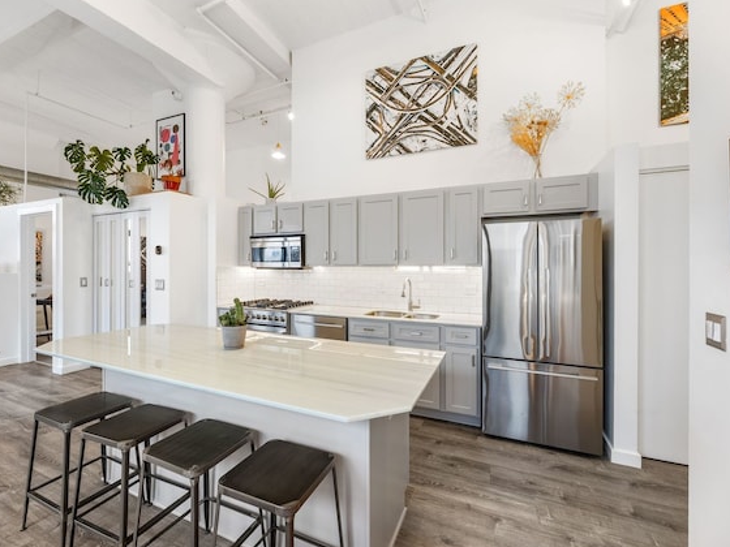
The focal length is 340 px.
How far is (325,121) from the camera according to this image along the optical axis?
14.8 feet

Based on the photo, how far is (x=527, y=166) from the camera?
3537 mm

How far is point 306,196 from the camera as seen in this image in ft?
15.0

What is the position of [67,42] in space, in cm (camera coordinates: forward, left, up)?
(423, 370, 287)

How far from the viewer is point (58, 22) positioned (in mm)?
3923

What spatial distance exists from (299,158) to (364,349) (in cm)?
330

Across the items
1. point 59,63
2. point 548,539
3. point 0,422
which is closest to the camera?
point 548,539

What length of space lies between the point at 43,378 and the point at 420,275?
512cm

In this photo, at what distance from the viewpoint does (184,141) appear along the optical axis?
4782 mm

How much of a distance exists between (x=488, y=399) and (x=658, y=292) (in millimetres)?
1535

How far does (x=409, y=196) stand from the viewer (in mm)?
3694

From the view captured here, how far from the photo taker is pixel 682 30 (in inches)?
121

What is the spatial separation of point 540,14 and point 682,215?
96.4 inches

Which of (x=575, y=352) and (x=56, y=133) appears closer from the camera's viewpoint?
(x=575, y=352)

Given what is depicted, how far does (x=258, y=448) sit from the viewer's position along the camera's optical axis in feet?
5.22

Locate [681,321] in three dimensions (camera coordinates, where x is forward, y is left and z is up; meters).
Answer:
(2.58, -2.33, -0.35)

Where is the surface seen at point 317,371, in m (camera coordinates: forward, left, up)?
(1.73, 0.24, -0.49)

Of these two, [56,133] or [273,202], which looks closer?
[273,202]

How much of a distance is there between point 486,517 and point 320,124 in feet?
14.6

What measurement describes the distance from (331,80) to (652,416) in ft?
15.8

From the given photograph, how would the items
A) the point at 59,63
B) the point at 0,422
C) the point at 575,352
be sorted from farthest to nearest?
1. the point at 59,63
2. the point at 0,422
3. the point at 575,352

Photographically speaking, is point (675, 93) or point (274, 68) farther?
point (274, 68)

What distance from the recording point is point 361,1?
12.8ft
